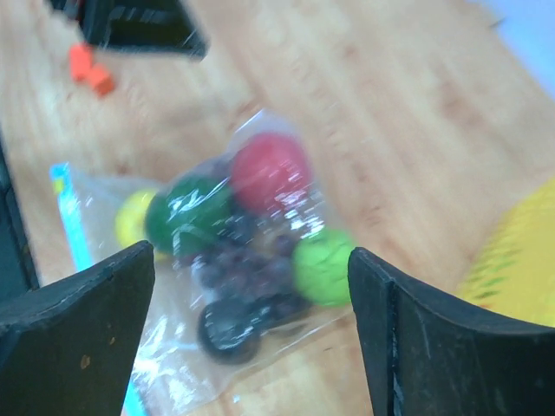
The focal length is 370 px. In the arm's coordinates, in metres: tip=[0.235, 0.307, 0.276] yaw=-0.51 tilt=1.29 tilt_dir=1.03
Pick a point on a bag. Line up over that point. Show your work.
Bag: at (239, 224)
Where the gripper would land: (238, 316)
Error right in the image ≈ -0.002 m
Error up in the image ≈ 0.076 m
Image right, in the arm's axes = (cos(yaw), sin(yaw)) = (cos(-0.51), sin(-0.51)) = (0.873, -0.488)
Image up, in the arm's axes = (-sin(yaw), cos(yaw)) = (0.488, 0.873)
Move = error right × image right + error up × image up = -0.002 × (0.873, -0.488) + 0.076 × (0.488, 0.873) = (0.035, 0.067) m
New position = tip + move = (0.235, 0.307) + (0.035, 0.067) = (0.270, 0.374) m
Length of the move = √(0.035² + 0.067²) = 0.076 m
Already lined up (within 0.02 m)? 0.076 ≥ 0.02, so no
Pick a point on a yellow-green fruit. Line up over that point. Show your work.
Yellow-green fruit: at (323, 250)
Where the gripper would land: (238, 316)
Error right in the image ≈ 0.071 m
Error up in the image ≈ 0.050 m
Image right, in the arm's axes = (cos(yaw), sin(yaw)) = (cos(-0.51), sin(-0.51)) = (0.873, -0.488)
Image up, in the arm's axes = (-sin(yaw), cos(yaw)) = (0.488, 0.873)
Move = error right × image right + error up × image up = 0.071 × (0.873, -0.488) + 0.050 × (0.488, 0.873) = (0.086, 0.009) m
New position = tip + move = (0.235, 0.307) + (0.086, 0.009) = (0.321, 0.316) m
Length of the move = √(0.086² + 0.009²) = 0.086 m
Already lined up (within 0.02 m)? 0.086 ≥ 0.02, so no
